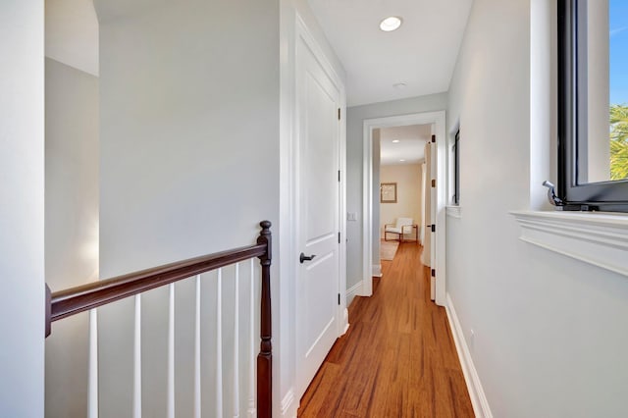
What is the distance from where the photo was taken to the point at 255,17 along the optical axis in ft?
4.61

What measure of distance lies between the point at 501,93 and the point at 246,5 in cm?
139

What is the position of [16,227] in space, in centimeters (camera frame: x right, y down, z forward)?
(-54, 3, 46)

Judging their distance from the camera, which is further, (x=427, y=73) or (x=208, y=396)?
(x=427, y=73)

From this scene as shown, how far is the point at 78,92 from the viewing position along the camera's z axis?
8.77 feet

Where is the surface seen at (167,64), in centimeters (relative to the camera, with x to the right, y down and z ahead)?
(-96, -95, 169)

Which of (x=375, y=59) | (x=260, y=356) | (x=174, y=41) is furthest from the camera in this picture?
(x=375, y=59)

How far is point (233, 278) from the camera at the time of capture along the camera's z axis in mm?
1465

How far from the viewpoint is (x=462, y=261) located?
215 cm

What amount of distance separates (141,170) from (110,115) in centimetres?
54

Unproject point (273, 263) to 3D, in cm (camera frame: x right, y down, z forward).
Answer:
(-22, 29, 138)

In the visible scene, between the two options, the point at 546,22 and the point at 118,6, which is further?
the point at 118,6

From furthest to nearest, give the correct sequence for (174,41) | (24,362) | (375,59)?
(375,59), (174,41), (24,362)

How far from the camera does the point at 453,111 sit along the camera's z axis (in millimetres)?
2564

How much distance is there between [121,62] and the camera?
6.04ft

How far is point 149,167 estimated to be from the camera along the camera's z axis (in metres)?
1.74

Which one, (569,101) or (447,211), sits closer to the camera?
(569,101)

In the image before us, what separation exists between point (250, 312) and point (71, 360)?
243 cm

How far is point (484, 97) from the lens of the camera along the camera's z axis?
1472mm

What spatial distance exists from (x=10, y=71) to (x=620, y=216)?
1273 millimetres

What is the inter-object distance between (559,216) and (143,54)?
2365mm

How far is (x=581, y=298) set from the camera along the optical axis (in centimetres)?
62

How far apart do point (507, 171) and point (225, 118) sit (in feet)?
4.73
